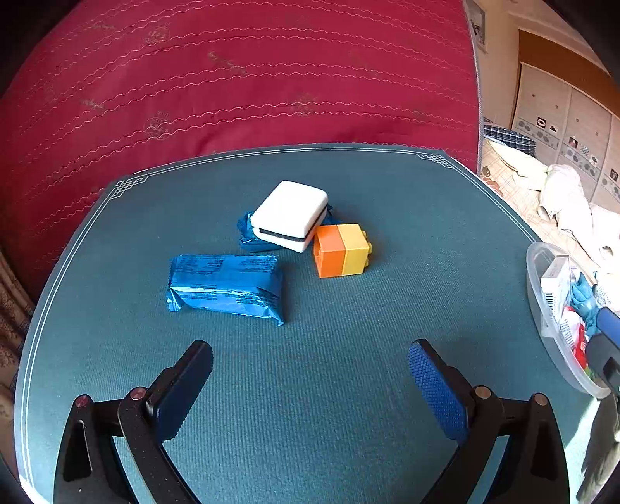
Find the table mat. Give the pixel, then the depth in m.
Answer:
[349,388], 0.141 m

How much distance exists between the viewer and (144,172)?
0.366 m

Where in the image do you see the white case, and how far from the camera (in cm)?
(291, 213), 18.1 cm

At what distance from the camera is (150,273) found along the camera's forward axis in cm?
19.8

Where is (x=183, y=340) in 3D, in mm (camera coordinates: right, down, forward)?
(-96, 49, 157)

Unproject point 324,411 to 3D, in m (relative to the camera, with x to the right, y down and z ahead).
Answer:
(0.008, 0.084, 0.130)

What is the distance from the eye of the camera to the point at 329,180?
0.322 metres

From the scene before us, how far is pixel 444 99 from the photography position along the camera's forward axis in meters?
0.471

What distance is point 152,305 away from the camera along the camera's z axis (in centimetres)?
17.5

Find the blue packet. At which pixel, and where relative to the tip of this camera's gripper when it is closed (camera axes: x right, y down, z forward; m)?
(225, 285), offset (-0.061, -0.027, 0.032)

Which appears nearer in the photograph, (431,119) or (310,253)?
(310,253)

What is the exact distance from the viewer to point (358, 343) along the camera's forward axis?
163 millimetres

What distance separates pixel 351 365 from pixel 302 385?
0.036m

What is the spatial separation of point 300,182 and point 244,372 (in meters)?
0.257

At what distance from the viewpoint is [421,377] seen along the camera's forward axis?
9.2 cm

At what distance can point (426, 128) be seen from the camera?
1.676ft

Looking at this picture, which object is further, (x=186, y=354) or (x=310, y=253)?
(x=310, y=253)

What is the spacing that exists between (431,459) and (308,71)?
2.051ft

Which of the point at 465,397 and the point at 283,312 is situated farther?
the point at 283,312

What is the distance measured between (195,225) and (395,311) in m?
0.226
